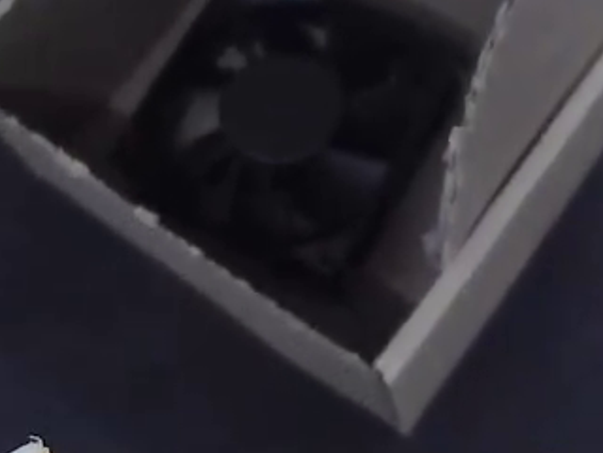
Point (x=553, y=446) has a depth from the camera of 33 centimetres.
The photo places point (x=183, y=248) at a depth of 29 centimetres.
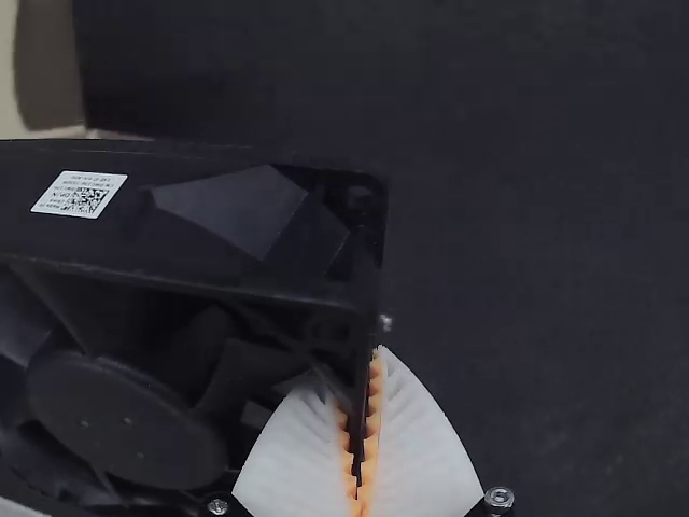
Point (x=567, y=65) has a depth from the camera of 29 centimetres.
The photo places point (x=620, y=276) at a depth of 29 centimetres.
